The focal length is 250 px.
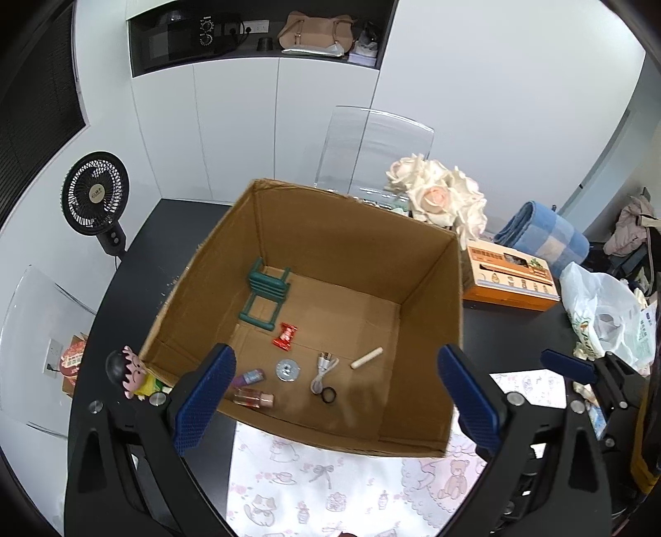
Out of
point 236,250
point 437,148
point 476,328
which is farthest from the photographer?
point 437,148

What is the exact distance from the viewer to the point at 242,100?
0.872 meters

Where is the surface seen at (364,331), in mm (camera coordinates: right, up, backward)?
(51, -101, -437)

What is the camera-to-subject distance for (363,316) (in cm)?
45.1

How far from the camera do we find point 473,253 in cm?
51.6

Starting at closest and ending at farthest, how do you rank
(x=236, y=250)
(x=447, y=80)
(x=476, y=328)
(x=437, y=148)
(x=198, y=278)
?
(x=198, y=278) → (x=236, y=250) → (x=476, y=328) → (x=447, y=80) → (x=437, y=148)

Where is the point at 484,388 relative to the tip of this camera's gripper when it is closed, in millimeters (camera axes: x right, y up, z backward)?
(57, -9, 53)

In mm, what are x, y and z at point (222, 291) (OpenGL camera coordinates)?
(-157, -24, -328)

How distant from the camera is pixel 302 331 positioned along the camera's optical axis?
422mm

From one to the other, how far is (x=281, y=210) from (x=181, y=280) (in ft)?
0.592

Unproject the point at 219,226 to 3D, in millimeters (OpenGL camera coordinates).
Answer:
(-134, 54, -270)

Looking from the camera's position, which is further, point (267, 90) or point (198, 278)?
point (267, 90)

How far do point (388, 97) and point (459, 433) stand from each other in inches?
45.27

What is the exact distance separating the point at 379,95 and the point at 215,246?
976 millimetres

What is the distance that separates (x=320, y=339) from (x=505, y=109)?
122.5 centimetres

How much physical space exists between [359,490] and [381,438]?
10.8 centimetres

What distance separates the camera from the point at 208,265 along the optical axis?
27.3 centimetres

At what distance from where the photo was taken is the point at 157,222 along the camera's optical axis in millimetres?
523

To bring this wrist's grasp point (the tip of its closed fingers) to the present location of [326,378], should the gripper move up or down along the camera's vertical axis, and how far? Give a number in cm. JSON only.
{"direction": "down", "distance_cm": 13.5}

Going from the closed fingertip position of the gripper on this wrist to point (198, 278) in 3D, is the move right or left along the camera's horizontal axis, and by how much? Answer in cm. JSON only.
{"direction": "left", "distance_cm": 15.4}

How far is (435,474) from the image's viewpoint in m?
0.324

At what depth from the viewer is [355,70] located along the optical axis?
77.2cm

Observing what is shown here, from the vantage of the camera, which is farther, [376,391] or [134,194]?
[134,194]

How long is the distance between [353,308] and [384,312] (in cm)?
6.0

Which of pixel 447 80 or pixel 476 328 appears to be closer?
pixel 476 328

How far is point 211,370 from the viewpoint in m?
0.091

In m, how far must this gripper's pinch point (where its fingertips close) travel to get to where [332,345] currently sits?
0.299
